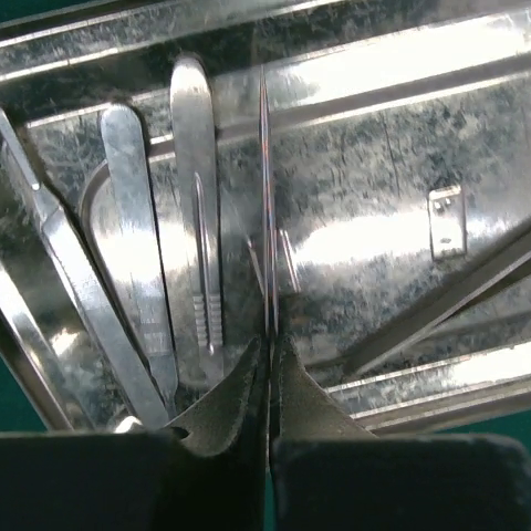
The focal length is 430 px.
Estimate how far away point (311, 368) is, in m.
0.166
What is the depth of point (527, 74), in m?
0.127
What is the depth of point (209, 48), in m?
0.116
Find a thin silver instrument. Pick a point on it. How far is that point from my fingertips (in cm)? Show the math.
Where the fingertips would meet: pixel (275, 340), depth ~ 14.8 cm
Thin silver instrument: pixel (60, 235), depth ~ 13.4 cm
Forward = object depth - fingertip depth = 13.4 - 14.8 = -1.4 cm
Right of the fingertips ~ -6.7 cm
Down from the fingertips ~ -3.5 cm
Straight-line distance = sqrt(forward**2 + right**2 + down**2) = sqrt((-1.4)**2 + (-6.7)**2 + (-3.5)**2) = 7.7 cm
